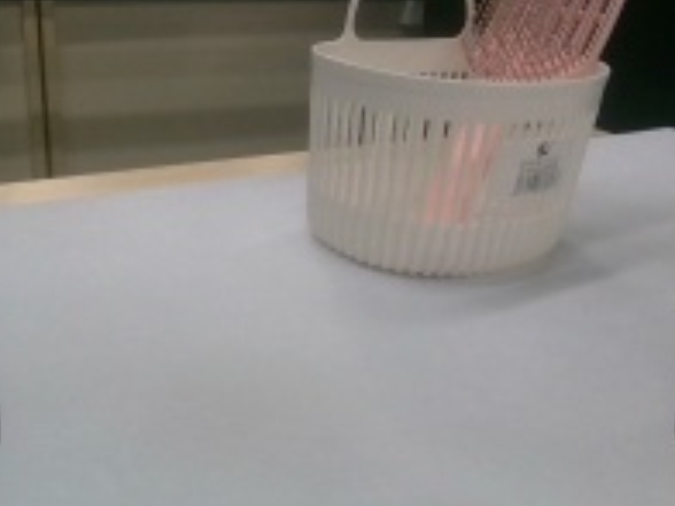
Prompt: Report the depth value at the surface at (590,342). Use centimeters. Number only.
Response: 34.0

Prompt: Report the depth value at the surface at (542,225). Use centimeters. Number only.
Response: 39.3

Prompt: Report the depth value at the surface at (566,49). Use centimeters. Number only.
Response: 41.7

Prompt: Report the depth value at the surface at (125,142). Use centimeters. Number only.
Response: 156.1

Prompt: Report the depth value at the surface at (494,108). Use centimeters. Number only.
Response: 34.2

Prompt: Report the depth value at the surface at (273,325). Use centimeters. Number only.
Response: 32.4

